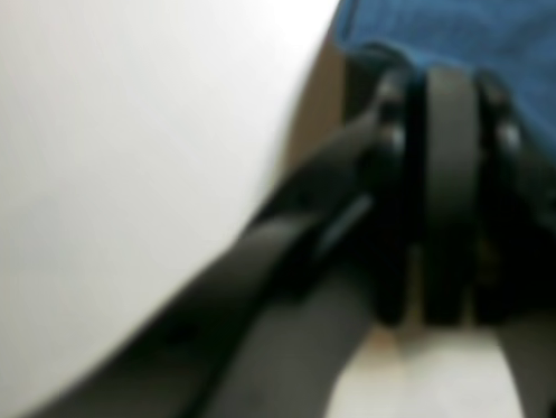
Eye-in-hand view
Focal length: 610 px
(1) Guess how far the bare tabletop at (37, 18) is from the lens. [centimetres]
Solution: 20 cm.
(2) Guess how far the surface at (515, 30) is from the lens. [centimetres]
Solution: 21 cm.
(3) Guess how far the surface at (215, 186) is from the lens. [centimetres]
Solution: 20 cm.
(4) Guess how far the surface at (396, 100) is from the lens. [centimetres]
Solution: 11 cm.
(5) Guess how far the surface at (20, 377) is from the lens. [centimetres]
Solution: 19 cm.
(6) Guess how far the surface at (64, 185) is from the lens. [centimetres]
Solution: 20 cm.
